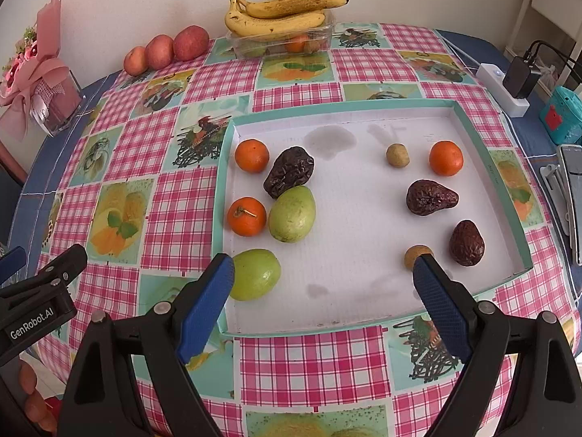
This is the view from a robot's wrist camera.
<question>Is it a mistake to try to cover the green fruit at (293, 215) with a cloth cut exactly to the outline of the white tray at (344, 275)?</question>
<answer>No.</answer>
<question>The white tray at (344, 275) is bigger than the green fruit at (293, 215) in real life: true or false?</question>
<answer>True.</answer>
